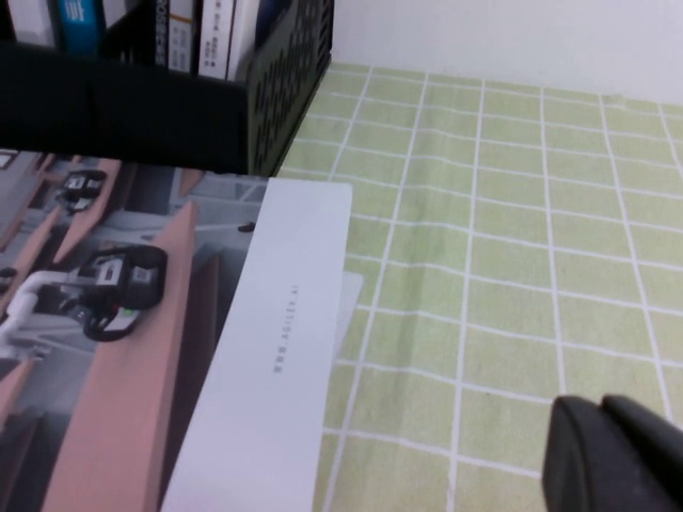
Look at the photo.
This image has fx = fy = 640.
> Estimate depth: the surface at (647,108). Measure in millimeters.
Roughly 530 mm from the viewpoint.
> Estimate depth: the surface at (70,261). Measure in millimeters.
Roughly 279 mm from the viewpoint.
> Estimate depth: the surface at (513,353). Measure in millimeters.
Roughly 320 mm from the viewpoint.
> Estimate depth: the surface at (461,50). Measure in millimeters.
Roughly 542 mm from the viewpoint.
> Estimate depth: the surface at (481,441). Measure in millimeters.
Roughly 280 mm from the viewpoint.
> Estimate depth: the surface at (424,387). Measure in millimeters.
Roughly 299 mm from the viewpoint.
